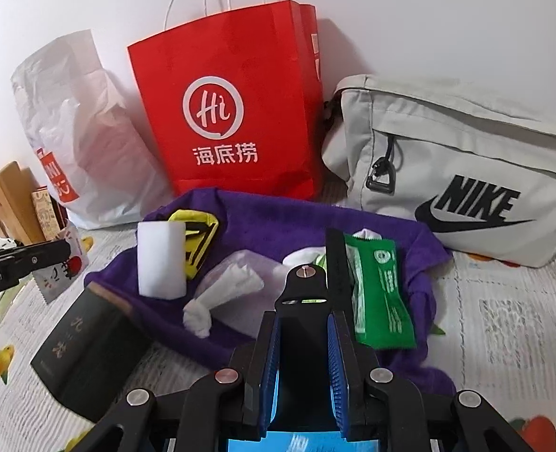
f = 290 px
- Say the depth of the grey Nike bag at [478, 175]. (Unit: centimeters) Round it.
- The camera is 24 centimeters from the grey Nike bag at [478, 175].
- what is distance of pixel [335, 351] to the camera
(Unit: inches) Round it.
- The camera is 4 inches from pixel [335, 351].
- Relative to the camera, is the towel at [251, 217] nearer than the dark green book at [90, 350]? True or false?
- False
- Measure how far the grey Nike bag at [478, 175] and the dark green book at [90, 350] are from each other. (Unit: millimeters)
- Best guess: 402 millimeters.
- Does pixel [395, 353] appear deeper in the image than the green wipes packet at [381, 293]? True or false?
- False
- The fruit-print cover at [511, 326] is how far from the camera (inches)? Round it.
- Depth: 8 inches.
